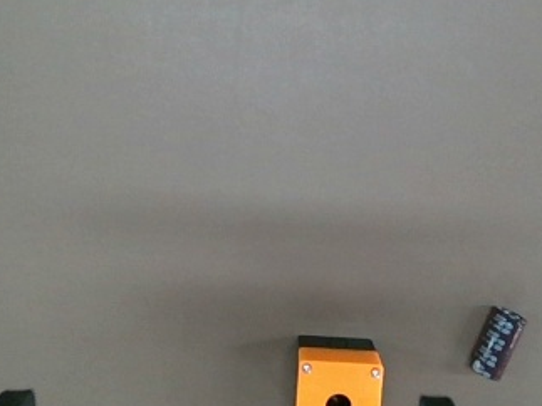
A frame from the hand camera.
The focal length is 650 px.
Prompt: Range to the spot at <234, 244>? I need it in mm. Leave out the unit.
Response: 604

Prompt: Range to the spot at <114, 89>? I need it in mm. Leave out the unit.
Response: 583

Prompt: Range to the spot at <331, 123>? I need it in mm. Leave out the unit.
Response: 585

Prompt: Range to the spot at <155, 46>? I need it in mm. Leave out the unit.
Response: 577

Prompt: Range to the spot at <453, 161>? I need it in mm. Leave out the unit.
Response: 588

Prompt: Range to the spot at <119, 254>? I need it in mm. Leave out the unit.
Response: 607

